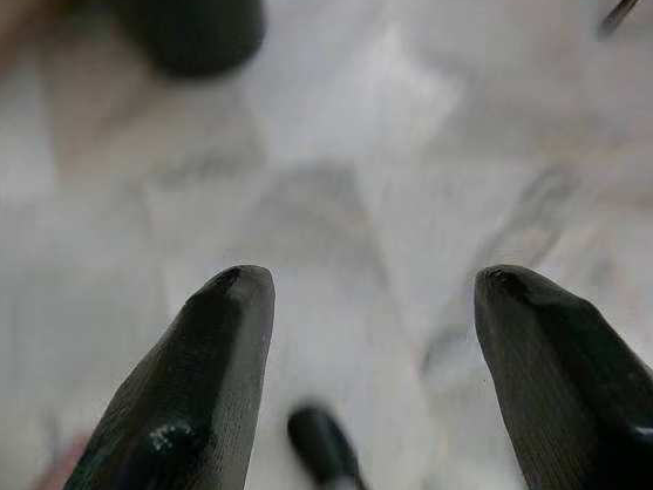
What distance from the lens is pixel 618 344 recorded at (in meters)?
0.064

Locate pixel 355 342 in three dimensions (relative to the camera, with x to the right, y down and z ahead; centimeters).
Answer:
(4.2, 14.1, 68.4)

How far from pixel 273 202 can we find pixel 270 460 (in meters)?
0.387

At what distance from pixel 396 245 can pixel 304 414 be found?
0.282 meters

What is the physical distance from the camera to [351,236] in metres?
0.738

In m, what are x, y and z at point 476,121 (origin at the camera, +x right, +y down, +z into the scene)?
(0.255, -0.211, 0.799)

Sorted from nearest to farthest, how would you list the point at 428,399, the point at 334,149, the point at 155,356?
the point at 155,356
the point at 428,399
the point at 334,149

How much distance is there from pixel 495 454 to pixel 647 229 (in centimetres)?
46.1

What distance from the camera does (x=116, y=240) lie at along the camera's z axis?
78.9 cm

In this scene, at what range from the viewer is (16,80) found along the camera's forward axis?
2.788 ft

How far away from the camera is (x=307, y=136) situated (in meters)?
0.808

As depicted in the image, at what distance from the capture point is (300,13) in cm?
86.3

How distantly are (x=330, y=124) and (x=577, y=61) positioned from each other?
466 millimetres

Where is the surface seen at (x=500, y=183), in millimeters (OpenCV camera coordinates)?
(284, -101, 768)

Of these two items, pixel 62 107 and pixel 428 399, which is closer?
pixel 428 399

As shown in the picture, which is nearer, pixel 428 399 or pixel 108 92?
pixel 428 399

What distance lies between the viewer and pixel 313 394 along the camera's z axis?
66.3 cm

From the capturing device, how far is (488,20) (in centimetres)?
84.7

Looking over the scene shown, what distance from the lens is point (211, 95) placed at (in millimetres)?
840

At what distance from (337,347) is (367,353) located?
0.045 metres

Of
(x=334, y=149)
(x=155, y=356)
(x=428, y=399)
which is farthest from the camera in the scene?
(x=334, y=149)

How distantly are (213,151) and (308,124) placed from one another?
169mm

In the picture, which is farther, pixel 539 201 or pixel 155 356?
pixel 539 201
